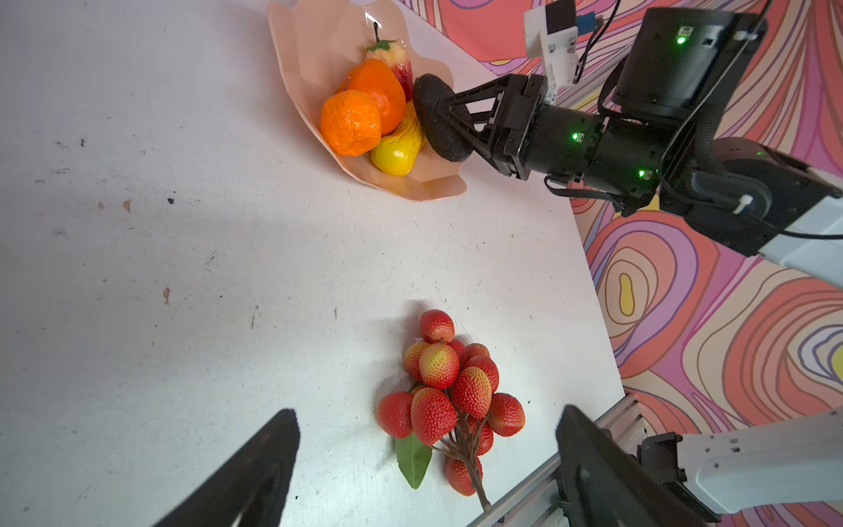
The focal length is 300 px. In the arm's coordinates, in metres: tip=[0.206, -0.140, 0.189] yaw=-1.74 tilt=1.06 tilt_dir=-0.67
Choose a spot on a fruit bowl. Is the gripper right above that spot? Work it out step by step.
Fruit bowl: at (411, 187)
Where the gripper would land: (264, 410)
Gap right in the picture ≈ 0.113 m
Gap up in the picture ≈ 0.222 m
Picture right, in the arm's axes = (cos(yaw), sin(yaw)) = (cos(-1.74), sin(-1.74)) = (-0.168, -0.986)
Picture up, in the arm's axes = (-sin(yaw), cos(yaw)) = (0.986, -0.168)
Move = gap right × picture right + gap up × picture up = 0.113 × (-0.168, -0.986) + 0.222 × (0.986, -0.168) = (0.200, -0.149) m
Target = tip + move = (0.206, -0.140) + (0.200, -0.149) = (0.406, -0.289) m
Length of the move = √(0.200² + (-0.149)²) = 0.249 m
Lined up (within 0.02 m)? 0.249 ≥ 0.02, so no
